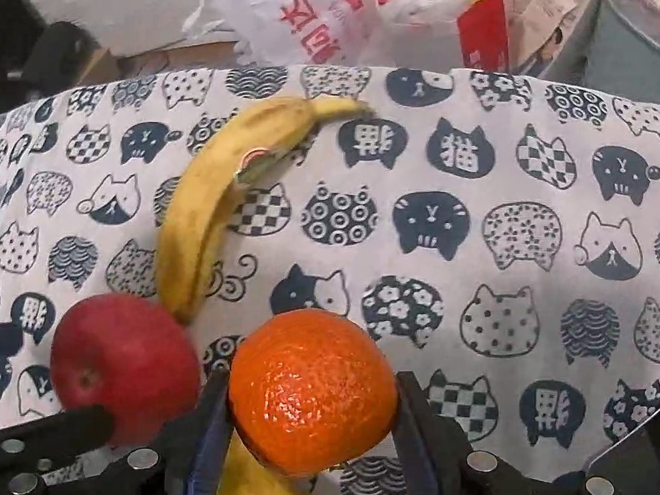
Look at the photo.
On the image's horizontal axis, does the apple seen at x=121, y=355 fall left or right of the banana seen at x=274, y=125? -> left
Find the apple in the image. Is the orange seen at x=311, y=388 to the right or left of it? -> right
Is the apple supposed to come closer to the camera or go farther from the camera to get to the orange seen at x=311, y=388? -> closer
